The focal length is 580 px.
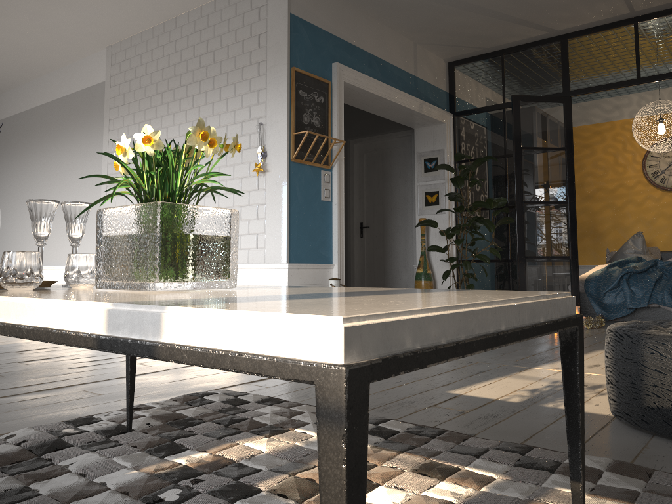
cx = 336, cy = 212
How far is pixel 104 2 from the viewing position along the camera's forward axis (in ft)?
17.5

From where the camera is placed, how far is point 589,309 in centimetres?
621

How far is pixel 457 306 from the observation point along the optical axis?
0.72 metres

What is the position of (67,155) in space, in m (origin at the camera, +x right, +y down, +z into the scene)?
(-3.15, -0.67, 6.81)

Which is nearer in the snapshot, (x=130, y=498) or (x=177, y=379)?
(x=130, y=498)

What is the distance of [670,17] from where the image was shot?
18.0 feet

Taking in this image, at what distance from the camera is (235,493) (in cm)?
138

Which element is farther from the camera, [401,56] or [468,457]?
[401,56]

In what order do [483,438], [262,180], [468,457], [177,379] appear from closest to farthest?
[468,457] < [483,438] < [177,379] < [262,180]

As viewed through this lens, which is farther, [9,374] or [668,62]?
[668,62]

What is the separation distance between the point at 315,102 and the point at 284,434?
3.44 metres

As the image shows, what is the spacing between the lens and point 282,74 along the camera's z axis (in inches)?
184

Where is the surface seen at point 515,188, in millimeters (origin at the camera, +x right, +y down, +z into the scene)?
(1801, -244, 5825)

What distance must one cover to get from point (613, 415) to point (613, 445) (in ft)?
1.01

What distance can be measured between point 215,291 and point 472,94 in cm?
601

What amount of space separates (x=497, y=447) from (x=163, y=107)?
188 inches

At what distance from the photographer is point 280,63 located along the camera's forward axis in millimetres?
4692

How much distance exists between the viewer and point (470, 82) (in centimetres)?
672

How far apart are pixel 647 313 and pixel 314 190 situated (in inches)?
145

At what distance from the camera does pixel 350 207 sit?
7837mm

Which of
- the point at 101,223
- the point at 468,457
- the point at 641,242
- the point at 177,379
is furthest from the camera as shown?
the point at 641,242

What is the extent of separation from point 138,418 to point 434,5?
15.1ft

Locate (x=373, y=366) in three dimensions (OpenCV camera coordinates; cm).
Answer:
(4, 14, 54)
